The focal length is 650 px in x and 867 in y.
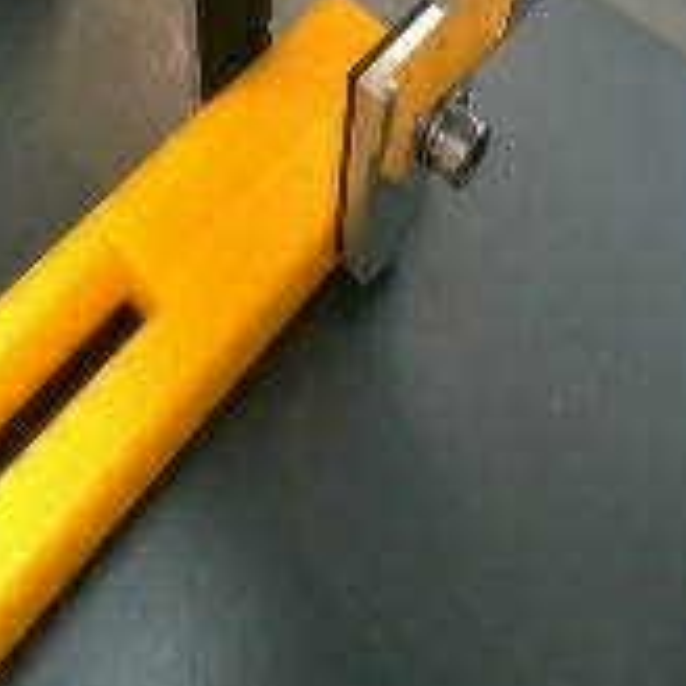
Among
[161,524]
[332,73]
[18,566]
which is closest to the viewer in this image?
[18,566]

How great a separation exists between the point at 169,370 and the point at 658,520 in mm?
97

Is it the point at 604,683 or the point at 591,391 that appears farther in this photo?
the point at 591,391

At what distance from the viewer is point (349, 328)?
144 millimetres

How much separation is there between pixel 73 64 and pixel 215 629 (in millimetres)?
116

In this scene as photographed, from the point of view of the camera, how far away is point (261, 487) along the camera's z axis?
12.8 centimetres

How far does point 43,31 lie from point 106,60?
2.0cm

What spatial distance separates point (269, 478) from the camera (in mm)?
129

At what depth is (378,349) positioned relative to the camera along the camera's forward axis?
0.468ft

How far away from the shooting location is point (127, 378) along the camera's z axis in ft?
0.372

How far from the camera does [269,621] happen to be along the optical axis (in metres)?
0.119

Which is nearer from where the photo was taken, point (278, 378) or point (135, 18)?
point (278, 378)

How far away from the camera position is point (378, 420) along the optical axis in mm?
137

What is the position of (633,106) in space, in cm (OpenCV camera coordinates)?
(7.7, -4.7, 17.9)

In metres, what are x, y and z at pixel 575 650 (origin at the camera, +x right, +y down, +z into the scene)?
(0.041, 0.041, 0.124)

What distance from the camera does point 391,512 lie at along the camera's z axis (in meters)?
0.130

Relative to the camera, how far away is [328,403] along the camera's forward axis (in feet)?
0.448

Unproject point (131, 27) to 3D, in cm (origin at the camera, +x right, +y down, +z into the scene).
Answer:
(-5.8, -6.5, 17.1)

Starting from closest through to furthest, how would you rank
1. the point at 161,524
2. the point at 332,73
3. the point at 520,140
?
the point at 161,524 < the point at 332,73 < the point at 520,140

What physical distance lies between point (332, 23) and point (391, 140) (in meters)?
0.050

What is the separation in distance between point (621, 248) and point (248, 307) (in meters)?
0.092

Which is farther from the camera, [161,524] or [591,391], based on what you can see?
[591,391]

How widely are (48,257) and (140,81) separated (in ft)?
0.190
